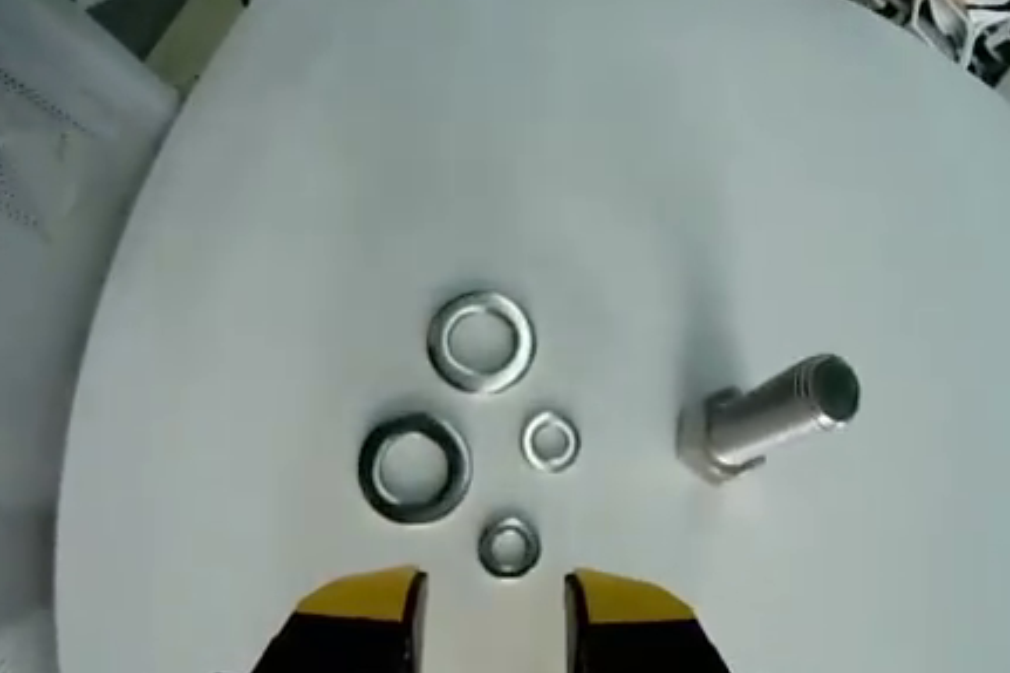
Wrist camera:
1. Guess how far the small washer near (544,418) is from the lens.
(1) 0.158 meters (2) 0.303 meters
1
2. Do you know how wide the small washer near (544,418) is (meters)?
0.020 meters
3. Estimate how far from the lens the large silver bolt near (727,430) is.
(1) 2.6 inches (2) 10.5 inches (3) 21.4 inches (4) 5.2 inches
4
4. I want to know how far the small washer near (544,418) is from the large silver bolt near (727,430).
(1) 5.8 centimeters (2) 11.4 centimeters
1
